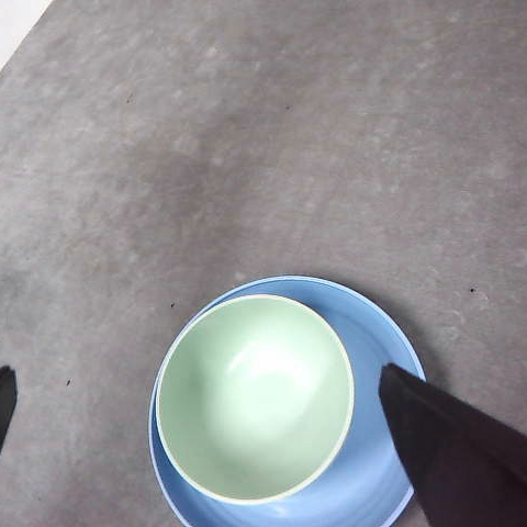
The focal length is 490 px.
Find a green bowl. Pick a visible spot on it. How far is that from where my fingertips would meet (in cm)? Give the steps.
Where the fingertips would meet: at (201, 380), depth ≈ 12.3 cm
Green bowl: at (256, 389), depth ≈ 37.9 cm
Forward = object depth - fingertip depth = 37.9 - 12.3 = 25.6 cm
Right of the fingertips ≈ 4.4 cm
Down from the fingertips ≈ 6.8 cm
Total distance = √(forward² + right² + down²) = √(25.6² + 4.4² + 6.8²) = 26.9 cm
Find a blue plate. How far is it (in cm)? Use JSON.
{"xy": [362, 491], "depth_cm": 31.5}
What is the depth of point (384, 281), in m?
0.38
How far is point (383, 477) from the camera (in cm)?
31.3
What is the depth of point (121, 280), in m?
0.50
